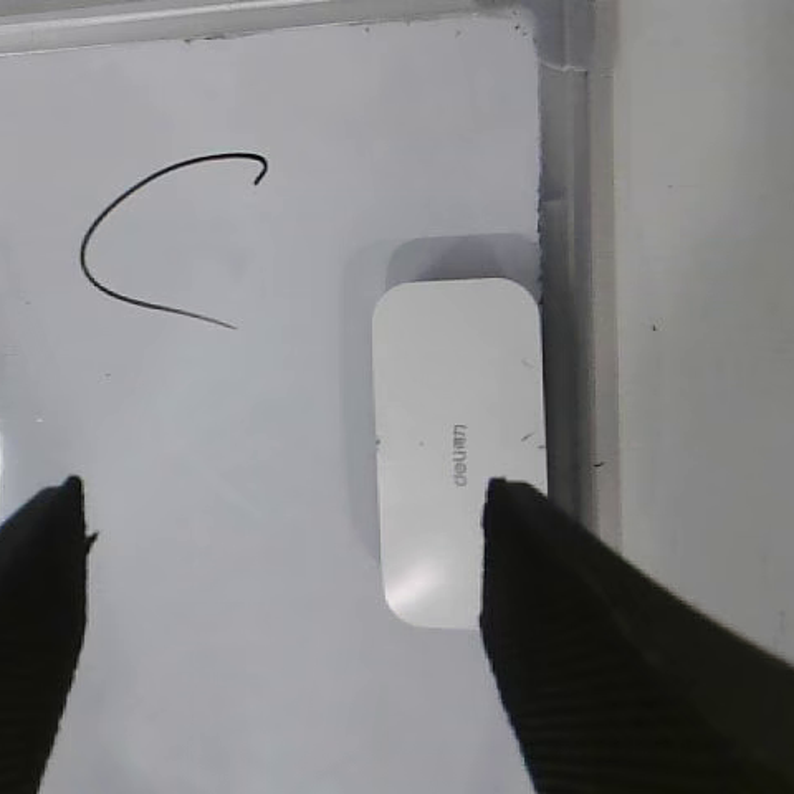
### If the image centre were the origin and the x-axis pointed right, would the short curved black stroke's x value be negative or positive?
negative

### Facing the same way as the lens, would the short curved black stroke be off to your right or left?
left

